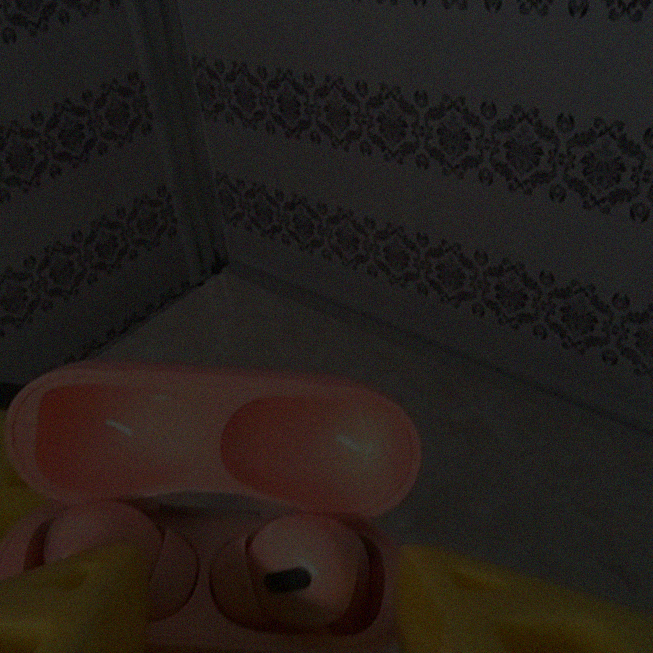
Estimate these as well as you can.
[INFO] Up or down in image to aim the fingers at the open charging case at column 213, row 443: up
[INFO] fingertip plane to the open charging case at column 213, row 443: 1.4 cm
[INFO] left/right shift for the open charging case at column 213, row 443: left: 0.8 cm
